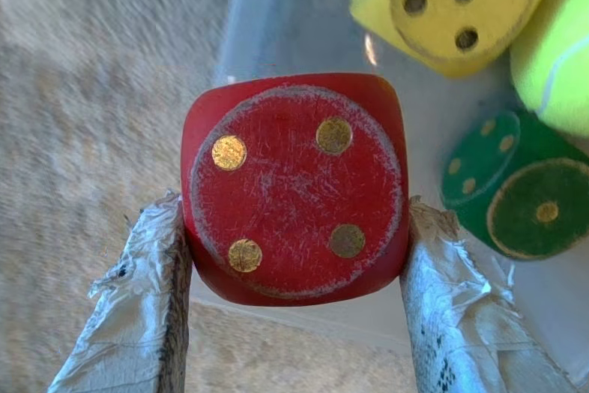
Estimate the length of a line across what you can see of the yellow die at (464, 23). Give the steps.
True size ~ 5.3 cm
Edges: (360, 23), (525, 23)
Apparent size = 525 - 360 = 165 px
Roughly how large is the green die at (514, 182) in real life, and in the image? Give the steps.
True size ~ 6.3 cm
Edges: (460, 143), (586, 235)
Apparent size = sqrt((586 - 460)**2 + (235 - 143)**2) = 156 px
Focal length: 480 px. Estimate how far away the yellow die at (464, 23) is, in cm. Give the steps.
Distance from the camera = focal length * true size / apparent size = 480 * 5.3 / 165 = 15.4 cm
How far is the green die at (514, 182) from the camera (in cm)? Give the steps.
Distance from the camera = focal length * true size / apparent size = 480 * 6.3 / 156 = 19.4 cm
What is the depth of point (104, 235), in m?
0.272
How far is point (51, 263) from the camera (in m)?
0.285
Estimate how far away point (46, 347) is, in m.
0.320
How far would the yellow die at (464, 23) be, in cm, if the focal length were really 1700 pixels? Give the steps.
Distance from the camera = focal length * true size / apparent size = 1700 * 5.3 / 165 = 54.6 cm
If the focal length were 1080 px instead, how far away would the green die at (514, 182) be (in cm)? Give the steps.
Distance from the camera = focal length * true size / apparent size = 1080 * 6.3 / 156 = 43.6 cm
